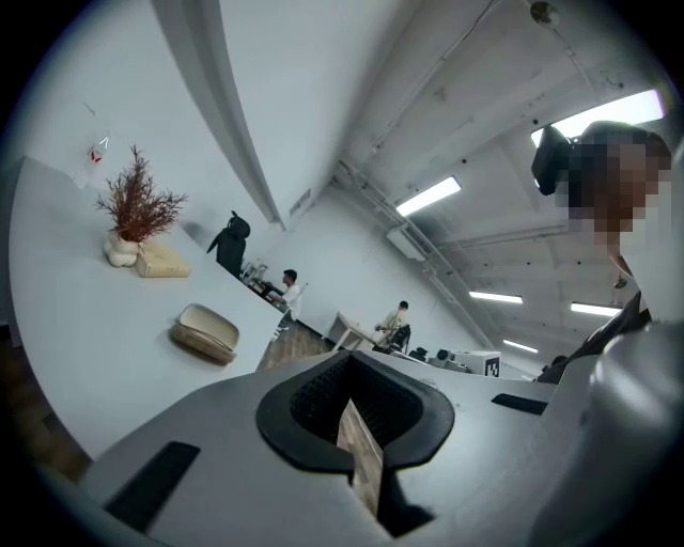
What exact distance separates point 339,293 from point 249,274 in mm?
1817

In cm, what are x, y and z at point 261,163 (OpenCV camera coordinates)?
(-65.8, -82.6, 102.8)

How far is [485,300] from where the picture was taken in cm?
366.4

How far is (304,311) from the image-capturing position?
325.5cm

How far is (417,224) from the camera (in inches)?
132.18

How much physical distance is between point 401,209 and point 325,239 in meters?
1.600

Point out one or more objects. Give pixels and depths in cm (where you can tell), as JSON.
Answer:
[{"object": "pot", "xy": [123, 251]}, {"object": "beige block", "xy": [164, 261]}, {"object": "case", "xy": [210, 330], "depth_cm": 33.4}]

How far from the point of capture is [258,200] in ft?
5.297

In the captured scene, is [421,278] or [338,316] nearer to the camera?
[338,316]

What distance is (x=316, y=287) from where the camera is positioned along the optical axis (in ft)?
10.823

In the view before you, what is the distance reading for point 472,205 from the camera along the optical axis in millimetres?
2069

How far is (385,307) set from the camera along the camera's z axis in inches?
146.16

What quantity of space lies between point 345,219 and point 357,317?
2.180 m

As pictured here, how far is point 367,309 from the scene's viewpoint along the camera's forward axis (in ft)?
11.823

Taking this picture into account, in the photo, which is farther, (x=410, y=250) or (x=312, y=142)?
(x=410, y=250)

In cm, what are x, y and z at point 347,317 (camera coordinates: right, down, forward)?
(1.6, 102.6, 350.3)

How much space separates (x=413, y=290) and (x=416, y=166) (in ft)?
9.190

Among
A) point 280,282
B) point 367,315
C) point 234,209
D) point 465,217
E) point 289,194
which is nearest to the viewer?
point 234,209
